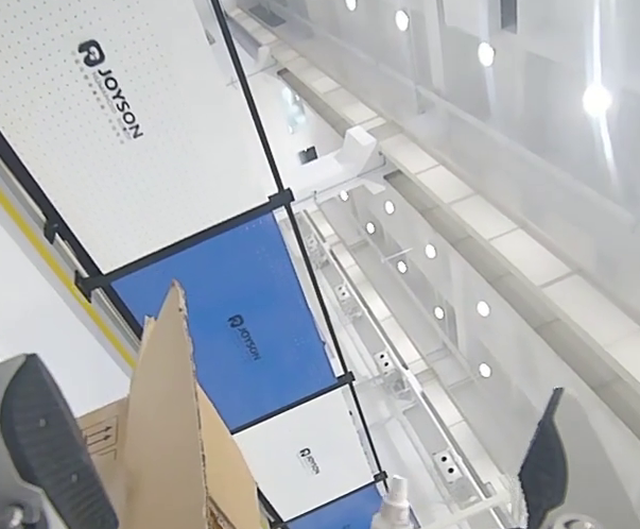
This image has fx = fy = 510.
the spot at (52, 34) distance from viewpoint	81.6 in
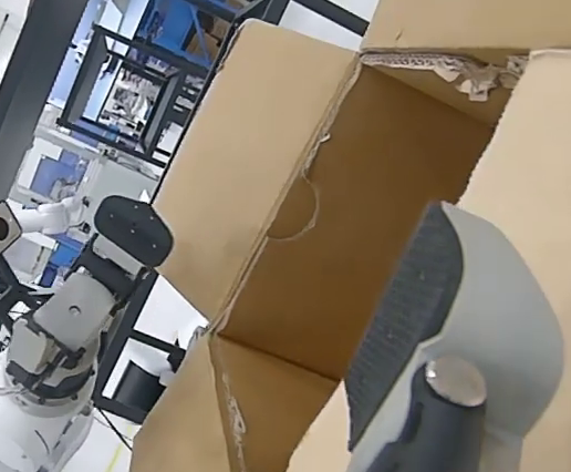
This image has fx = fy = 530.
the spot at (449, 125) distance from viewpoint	15.5 in
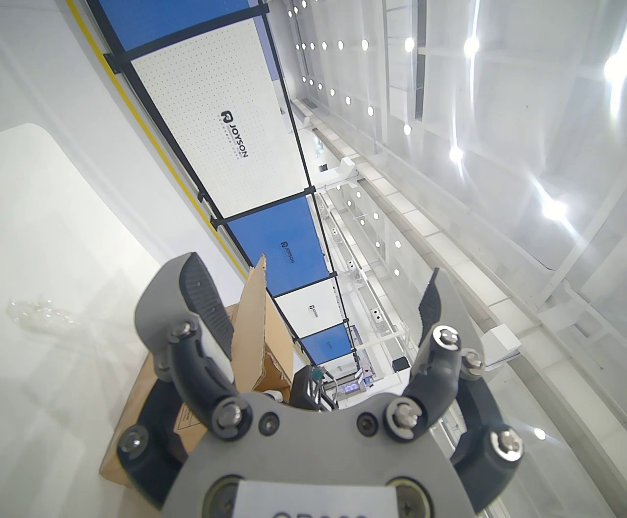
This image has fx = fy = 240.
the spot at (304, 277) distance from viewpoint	137.2 in
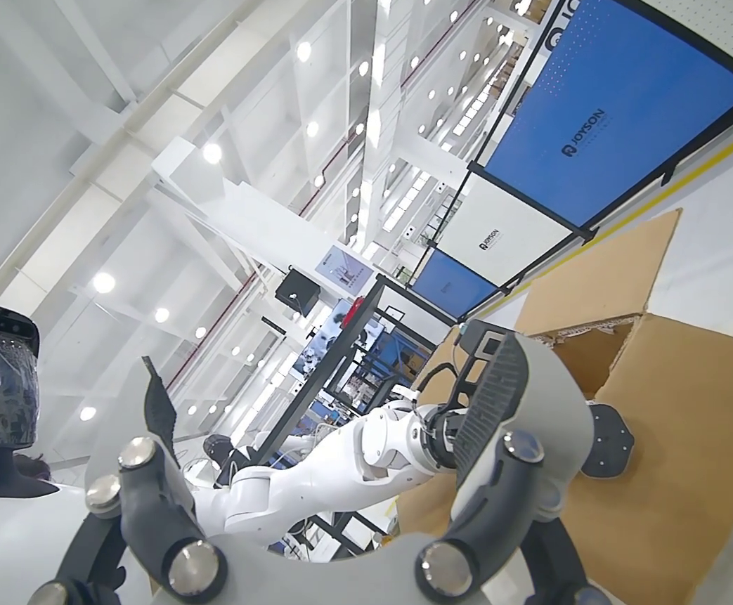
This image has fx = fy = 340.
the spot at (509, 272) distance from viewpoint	150.1 in
